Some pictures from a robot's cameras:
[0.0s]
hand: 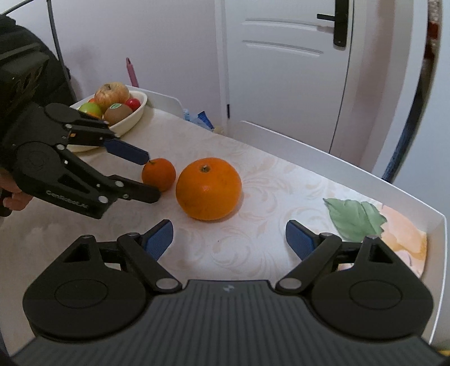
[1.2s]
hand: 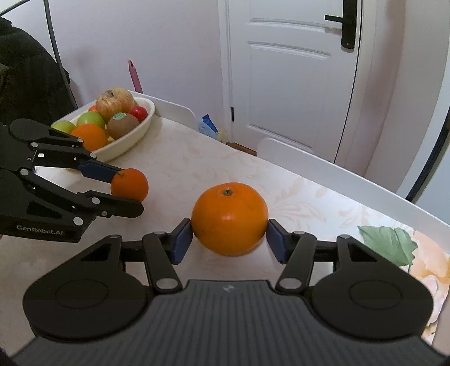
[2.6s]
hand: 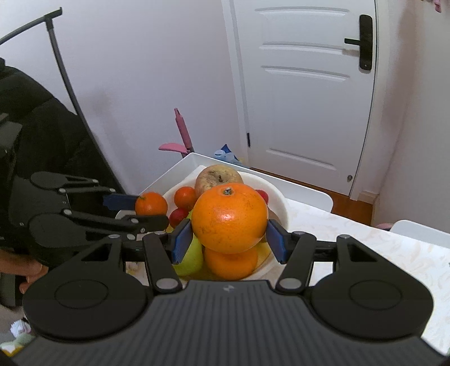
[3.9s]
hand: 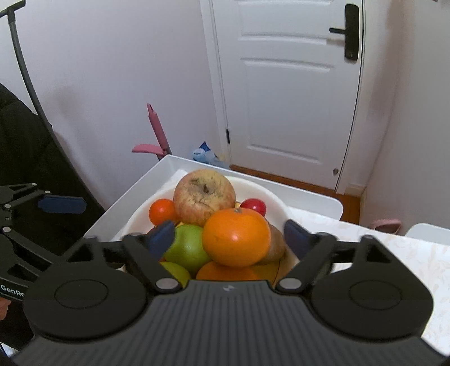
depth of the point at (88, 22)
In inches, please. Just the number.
17.4
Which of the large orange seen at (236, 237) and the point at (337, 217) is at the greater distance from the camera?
point at (337, 217)
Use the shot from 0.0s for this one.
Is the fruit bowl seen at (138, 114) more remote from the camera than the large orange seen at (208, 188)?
Yes.
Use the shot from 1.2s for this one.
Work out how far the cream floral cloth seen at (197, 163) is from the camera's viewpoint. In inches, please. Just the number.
9.9
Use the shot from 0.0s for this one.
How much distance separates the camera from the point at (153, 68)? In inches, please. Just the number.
37.5
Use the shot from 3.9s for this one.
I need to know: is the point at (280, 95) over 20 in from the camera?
Yes.
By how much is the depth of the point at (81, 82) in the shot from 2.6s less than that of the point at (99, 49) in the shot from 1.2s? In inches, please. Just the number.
4.9
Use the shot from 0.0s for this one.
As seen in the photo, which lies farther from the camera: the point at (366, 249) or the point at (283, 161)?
point at (283, 161)
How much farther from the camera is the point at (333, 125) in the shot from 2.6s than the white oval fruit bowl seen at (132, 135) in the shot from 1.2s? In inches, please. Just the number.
30.6
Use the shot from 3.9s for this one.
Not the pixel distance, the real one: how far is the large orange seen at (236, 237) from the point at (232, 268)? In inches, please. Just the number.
1.3
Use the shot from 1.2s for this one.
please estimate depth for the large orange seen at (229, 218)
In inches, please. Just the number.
4.6
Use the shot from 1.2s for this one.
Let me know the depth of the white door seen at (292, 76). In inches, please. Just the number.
39.2
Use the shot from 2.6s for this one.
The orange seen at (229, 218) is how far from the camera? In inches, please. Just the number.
4.7
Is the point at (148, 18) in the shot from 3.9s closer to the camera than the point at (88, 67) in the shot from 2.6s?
No.
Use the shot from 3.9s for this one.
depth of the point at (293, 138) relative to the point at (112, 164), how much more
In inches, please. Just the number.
17.4
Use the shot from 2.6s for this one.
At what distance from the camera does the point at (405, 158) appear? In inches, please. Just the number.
26.6
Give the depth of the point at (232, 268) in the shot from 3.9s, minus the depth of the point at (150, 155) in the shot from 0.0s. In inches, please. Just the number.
-4.1
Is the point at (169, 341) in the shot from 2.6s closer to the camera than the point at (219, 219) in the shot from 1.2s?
Yes.
